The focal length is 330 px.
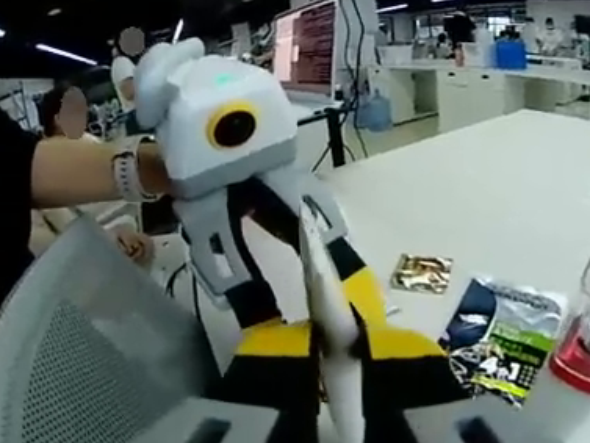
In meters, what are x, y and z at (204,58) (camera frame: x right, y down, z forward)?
(-0.052, -0.086, 0.158)

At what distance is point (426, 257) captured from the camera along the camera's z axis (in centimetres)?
36.8

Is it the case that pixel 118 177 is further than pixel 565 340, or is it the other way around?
pixel 118 177

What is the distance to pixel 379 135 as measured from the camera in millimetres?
3369

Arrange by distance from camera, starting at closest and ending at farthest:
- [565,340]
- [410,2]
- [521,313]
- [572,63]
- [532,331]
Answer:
[565,340]
[532,331]
[521,313]
[572,63]
[410,2]

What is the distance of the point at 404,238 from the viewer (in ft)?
1.360

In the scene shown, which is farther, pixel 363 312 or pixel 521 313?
pixel 521 313

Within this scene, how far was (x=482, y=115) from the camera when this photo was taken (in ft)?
7.605

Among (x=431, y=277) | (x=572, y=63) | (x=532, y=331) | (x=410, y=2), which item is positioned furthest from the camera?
(x=410, y=2)

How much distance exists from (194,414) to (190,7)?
1900 millimetres

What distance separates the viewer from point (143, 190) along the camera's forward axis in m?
0.243

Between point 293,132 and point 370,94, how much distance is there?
369.7 centimetres

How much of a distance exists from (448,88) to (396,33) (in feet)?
9.757

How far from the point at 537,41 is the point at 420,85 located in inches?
94.89

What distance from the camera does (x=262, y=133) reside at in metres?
0.165

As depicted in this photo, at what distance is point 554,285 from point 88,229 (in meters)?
0.464

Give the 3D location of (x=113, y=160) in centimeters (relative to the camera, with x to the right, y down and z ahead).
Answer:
(-15.4, -4.5, 24.2)

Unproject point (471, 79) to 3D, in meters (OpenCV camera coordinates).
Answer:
(1.476, -1.184, 2.290)

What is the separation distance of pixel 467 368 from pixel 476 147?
23.07 inches

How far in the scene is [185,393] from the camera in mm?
256

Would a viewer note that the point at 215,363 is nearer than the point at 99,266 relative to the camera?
No

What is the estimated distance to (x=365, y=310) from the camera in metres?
0.154

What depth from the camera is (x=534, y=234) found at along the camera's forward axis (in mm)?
344
